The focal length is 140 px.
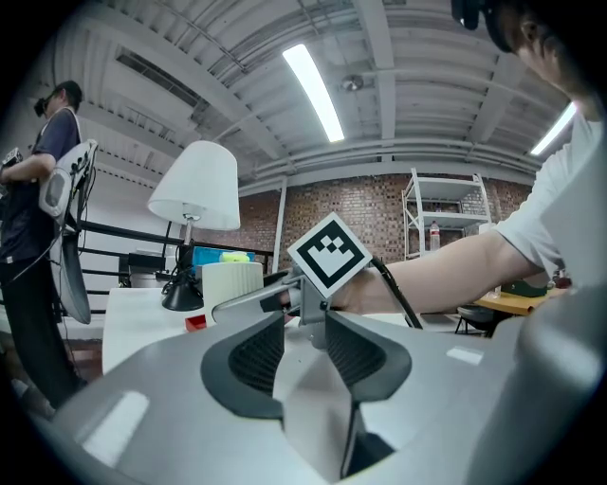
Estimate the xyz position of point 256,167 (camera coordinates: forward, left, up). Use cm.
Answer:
(267.6, 96.4, 154.3)

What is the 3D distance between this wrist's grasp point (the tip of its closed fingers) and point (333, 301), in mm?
62

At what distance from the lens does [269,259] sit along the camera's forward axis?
2.813 metres

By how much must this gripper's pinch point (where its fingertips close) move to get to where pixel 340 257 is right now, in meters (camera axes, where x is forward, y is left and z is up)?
(0.029, -0.028, 0.038)

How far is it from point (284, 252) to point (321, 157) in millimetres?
1856

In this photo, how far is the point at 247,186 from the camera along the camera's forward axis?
3259 millimetres

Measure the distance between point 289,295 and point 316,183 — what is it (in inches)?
109.60

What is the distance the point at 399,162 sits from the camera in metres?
2.049

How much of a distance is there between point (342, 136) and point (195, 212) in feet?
6.291

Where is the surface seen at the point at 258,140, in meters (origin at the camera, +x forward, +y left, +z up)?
(2.003, 0.736, 1.663)

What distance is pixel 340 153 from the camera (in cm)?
213.9

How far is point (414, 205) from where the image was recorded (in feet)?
6.156

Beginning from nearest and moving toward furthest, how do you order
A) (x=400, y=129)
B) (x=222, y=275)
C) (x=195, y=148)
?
1. (x=222, y=275)
2. (x=195, y=148)
3. (x=400, y=129)

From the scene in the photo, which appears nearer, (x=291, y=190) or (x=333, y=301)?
(x=333, y=301)

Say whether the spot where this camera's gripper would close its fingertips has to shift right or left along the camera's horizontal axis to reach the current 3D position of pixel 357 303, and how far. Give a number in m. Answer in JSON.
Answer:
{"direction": "right", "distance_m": 0.061}

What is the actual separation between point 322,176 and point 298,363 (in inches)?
112.29

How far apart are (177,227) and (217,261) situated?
4.941 metres

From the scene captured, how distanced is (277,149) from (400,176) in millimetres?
2221

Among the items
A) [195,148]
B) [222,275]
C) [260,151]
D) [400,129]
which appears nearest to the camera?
[222,275]

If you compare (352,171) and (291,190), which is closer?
(352,171)

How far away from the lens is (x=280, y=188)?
9.706 feet

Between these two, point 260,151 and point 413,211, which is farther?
point 260,151

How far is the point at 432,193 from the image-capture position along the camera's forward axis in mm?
1566

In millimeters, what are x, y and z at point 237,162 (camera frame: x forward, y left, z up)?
(2951, 1551, 1879)

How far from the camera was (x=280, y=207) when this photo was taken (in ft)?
8.931

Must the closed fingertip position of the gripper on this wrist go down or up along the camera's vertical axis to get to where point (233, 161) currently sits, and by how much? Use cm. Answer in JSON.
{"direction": "up", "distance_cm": 25.2}

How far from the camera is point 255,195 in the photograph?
3.276m
